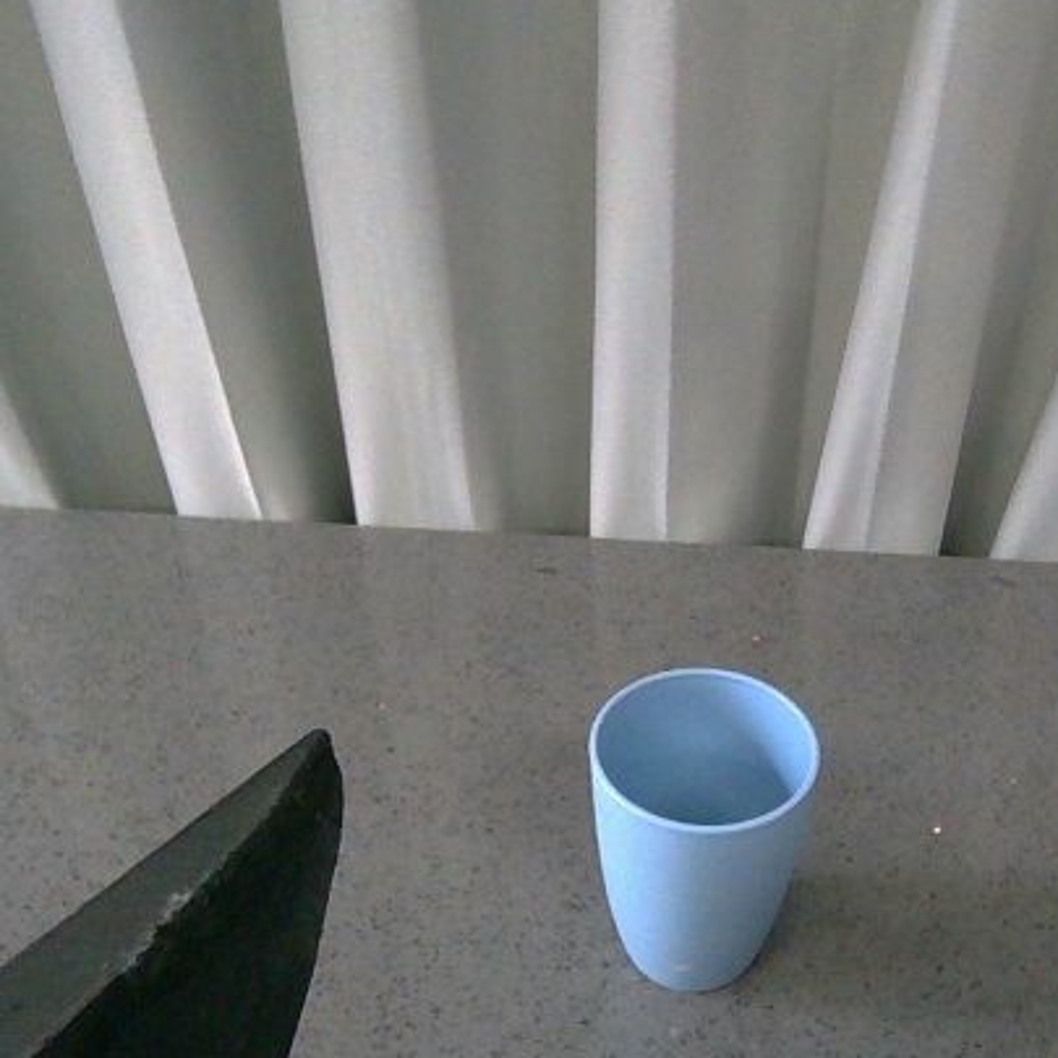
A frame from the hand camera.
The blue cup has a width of 6.9 centimeters.
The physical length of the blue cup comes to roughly 11.8 centimeters.
